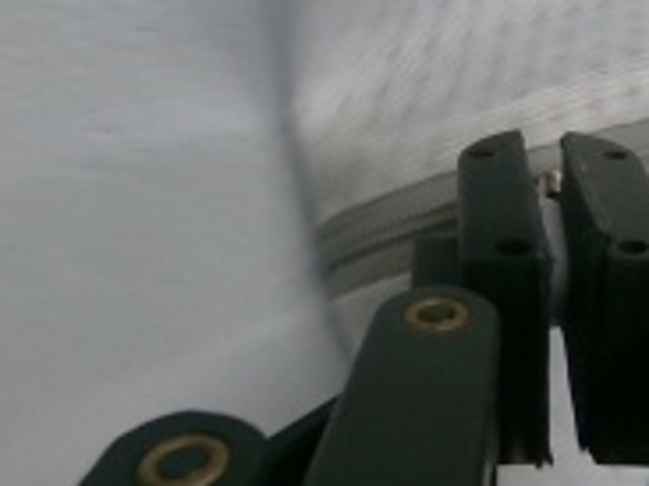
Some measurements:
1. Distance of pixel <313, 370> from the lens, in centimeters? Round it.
~12 cm
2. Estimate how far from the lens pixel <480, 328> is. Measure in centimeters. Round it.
~7 cm
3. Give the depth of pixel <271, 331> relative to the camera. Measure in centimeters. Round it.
~12 cm
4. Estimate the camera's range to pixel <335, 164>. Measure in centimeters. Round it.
~12 cm
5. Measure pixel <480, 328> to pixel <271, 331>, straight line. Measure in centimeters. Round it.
~6 cm
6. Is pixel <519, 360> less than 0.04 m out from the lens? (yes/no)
no
